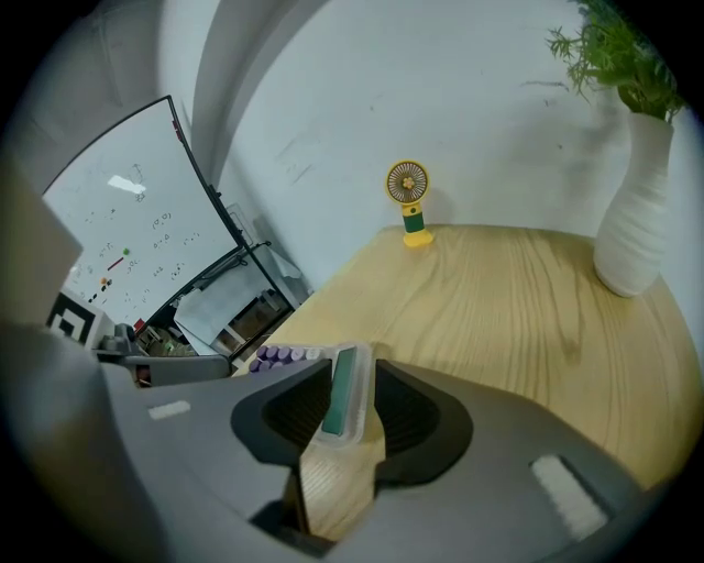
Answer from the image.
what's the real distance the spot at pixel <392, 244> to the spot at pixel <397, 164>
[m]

0.150 m.

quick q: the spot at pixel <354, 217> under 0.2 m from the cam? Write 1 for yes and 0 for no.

0

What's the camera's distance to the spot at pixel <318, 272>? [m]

0.835 m.

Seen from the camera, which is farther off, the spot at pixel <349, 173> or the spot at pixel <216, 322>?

The spot at pixel <216, 322>.

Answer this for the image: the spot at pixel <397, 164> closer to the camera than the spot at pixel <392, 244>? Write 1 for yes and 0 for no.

1

